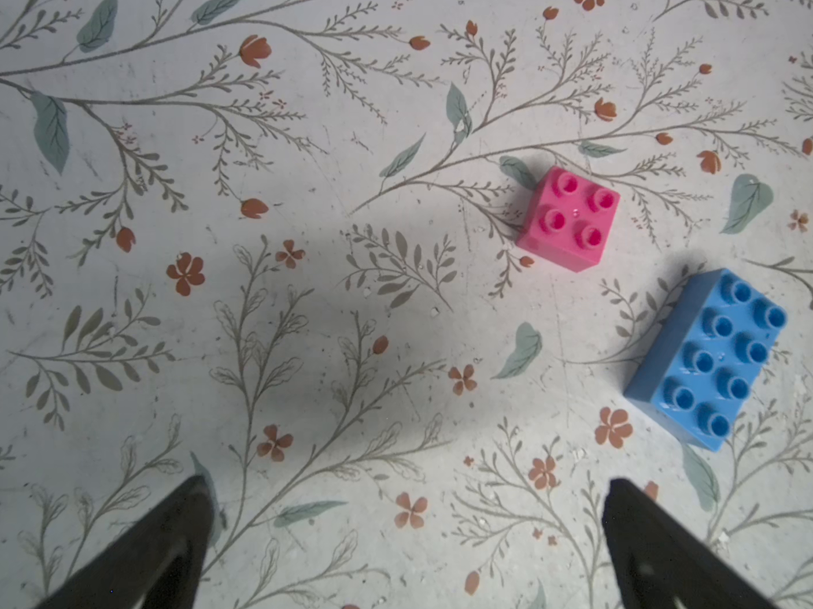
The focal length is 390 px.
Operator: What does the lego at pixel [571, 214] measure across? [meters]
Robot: Approx. 0.033 meters
